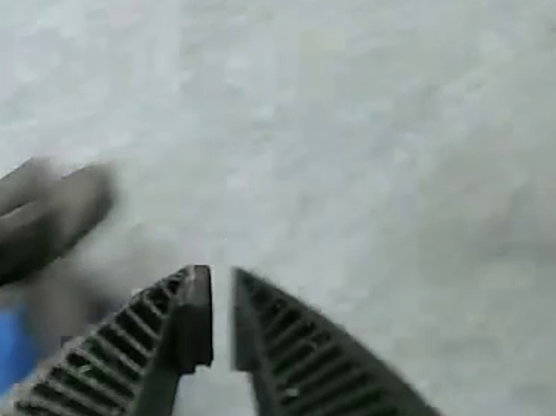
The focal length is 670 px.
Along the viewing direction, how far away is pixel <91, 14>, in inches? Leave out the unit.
10.7

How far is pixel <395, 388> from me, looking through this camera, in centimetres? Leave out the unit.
9.4

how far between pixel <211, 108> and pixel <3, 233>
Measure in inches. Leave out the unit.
3.5

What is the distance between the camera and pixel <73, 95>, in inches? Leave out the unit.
10.4

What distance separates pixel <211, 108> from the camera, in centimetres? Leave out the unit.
26.1

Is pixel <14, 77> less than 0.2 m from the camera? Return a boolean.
False

